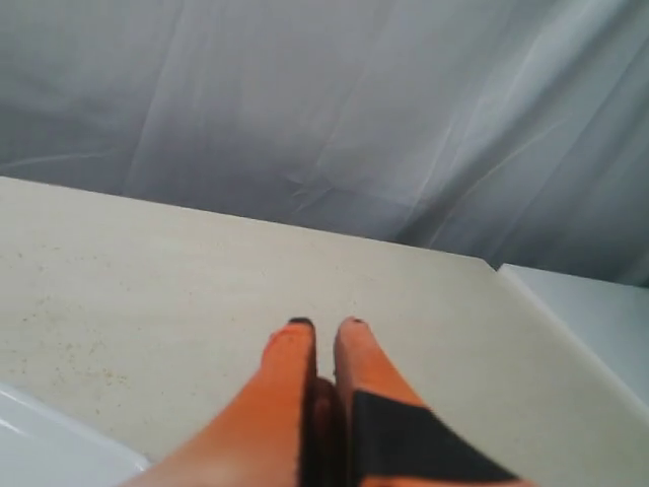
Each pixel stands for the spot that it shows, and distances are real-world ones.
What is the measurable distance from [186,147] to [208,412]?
0.369 metres

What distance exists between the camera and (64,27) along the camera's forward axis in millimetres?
491

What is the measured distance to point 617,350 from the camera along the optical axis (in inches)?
31.74

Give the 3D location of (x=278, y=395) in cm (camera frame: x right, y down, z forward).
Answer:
(-0.7, 2.8, 8.0)

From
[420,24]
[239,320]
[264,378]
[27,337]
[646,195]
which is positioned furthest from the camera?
[646,195]

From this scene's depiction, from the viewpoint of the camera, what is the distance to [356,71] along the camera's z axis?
0.654m

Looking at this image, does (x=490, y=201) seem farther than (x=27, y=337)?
Yes

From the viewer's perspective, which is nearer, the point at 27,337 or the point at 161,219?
the point at 27,337

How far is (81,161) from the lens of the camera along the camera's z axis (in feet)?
1.889

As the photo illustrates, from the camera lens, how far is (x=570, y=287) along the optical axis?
3.162 feet

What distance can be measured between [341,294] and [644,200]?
912 mm

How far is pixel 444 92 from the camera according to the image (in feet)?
2.397

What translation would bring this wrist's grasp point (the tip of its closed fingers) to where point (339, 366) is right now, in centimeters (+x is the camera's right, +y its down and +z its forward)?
(0.1, -0.4, -2.5)

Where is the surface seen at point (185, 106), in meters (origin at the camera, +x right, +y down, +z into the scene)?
(-0.161, -0.134, 0.587)

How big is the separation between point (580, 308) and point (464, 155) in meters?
0.349

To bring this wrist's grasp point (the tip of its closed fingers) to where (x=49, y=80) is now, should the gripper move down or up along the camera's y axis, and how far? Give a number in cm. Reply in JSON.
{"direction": "up", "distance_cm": 17.5}

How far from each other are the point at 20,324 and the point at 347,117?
1.578 feet

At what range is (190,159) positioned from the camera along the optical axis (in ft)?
2.068

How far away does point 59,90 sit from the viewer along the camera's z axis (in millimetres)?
523

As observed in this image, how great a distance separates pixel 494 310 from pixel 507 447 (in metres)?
0.279

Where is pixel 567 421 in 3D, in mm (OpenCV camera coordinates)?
(271, 222, 559)

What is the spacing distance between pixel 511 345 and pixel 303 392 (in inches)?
24.99

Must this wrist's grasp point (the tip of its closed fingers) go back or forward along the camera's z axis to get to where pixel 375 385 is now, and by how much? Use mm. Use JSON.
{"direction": "back", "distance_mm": 34}

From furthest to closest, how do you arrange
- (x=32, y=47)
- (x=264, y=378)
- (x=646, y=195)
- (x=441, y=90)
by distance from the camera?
(x=646, y=195)
(x=441, y=90)
(x=32, y=47)
(x=264, y=378)

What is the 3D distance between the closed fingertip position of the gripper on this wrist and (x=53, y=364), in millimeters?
257

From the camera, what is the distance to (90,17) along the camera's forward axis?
1.624 ft

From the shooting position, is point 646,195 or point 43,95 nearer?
point 43,95
